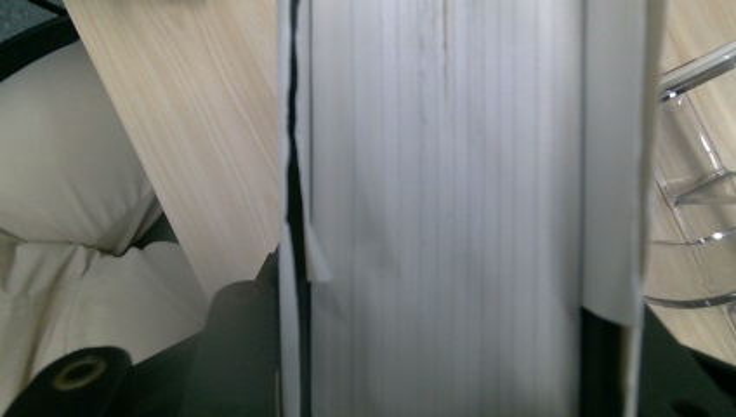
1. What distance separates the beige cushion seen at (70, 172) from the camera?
0.366 m
